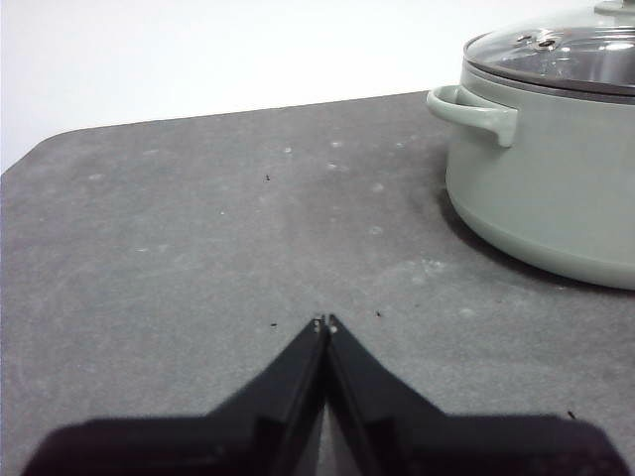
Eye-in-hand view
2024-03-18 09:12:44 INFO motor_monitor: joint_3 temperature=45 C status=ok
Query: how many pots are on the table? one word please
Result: one
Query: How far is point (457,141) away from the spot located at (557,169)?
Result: approximately 0.095 m
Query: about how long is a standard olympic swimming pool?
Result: 50 metres
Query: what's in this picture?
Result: a pale green pot with a glass lid sits at the right of a worn grey surface, with dark gripper fingers at the bottom.
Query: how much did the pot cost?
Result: the photo can't show what the pot cost, so i can't tell.
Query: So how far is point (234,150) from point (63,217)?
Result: approximately 0.224 m
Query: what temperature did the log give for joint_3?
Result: the log gives 45 c for joint_3.
